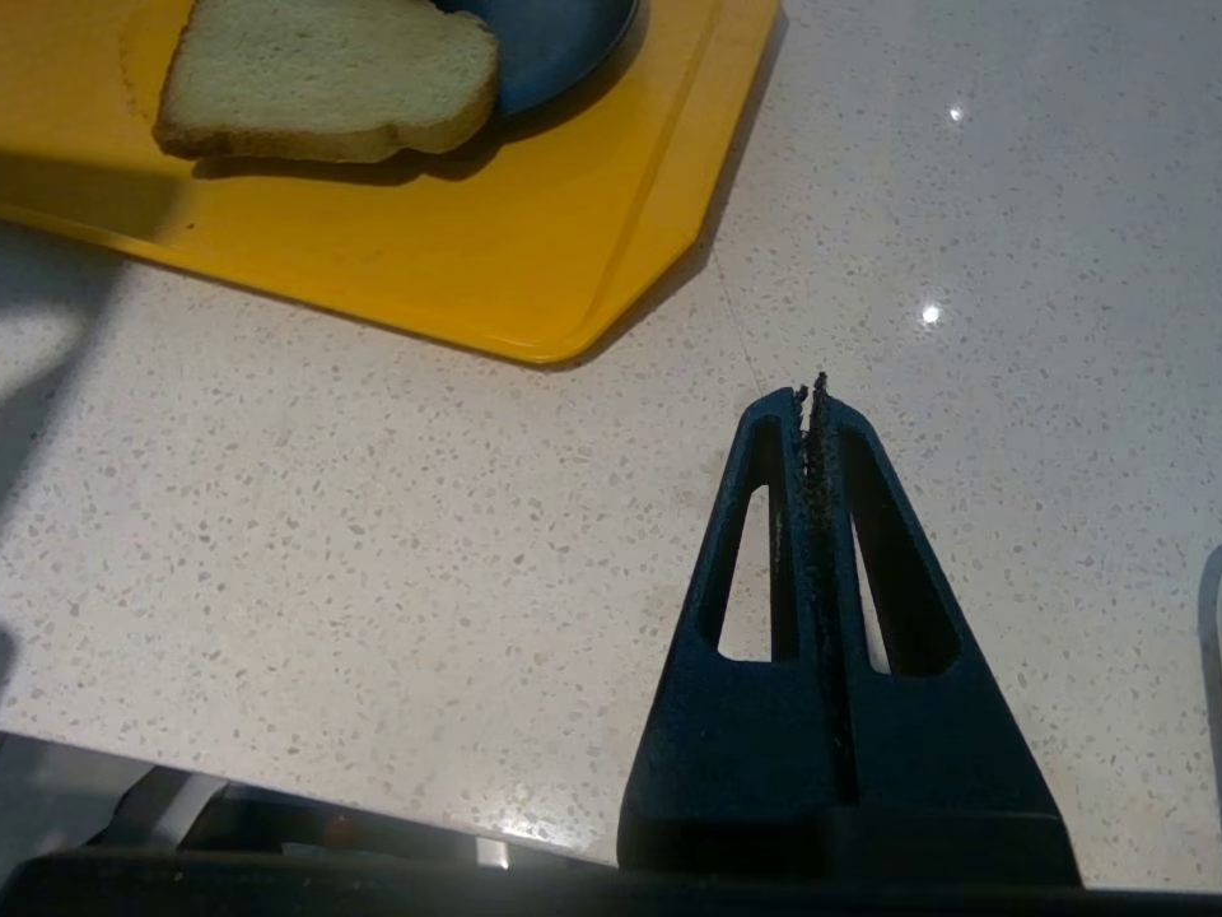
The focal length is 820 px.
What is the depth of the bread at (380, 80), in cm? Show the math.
Real size: about 13.1 cm
Opposite edges: (166, 80), (497, 80)
Size in pixels = 497 - 166 = 331 px
Depth = focal length * real size / size in pixels = 820 * 13.1 / 331 = 32.5 cm
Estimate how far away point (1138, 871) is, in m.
0.280
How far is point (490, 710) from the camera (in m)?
0.280
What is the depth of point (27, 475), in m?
0.296
